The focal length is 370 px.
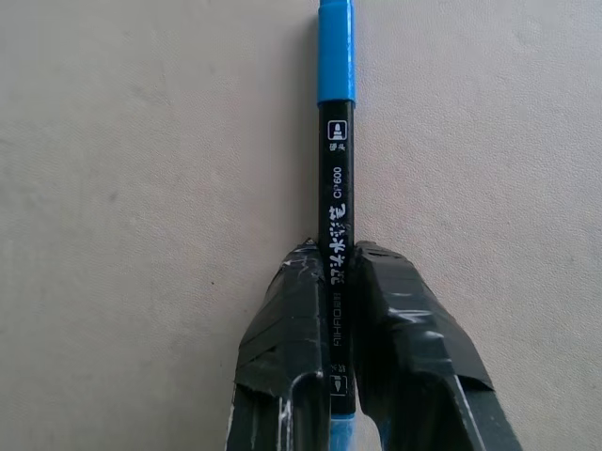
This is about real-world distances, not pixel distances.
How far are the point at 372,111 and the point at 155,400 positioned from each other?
0.097m

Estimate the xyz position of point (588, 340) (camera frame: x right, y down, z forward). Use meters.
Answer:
(0.073, 0.029, 0.093)

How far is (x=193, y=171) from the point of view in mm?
104

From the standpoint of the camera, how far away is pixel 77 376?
0.332 feet

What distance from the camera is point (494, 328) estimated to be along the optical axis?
0.311 feet

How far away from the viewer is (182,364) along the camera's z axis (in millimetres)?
99

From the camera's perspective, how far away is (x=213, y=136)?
0.104 meters

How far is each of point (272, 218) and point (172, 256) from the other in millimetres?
29

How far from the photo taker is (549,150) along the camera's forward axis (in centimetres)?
9.7

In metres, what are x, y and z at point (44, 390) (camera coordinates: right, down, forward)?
(-0.069, 0.046, 0.101)

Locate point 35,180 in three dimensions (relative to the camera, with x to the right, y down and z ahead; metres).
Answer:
(-0.076, -0.013, 0.107)

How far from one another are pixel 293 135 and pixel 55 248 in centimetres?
7.5

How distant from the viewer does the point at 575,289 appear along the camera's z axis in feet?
0.308

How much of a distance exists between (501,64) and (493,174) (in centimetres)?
3.0

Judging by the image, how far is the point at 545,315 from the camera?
94 mm

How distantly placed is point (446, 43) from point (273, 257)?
0.246ft

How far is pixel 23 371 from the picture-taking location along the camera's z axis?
10.2cm

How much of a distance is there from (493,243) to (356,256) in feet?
0.120
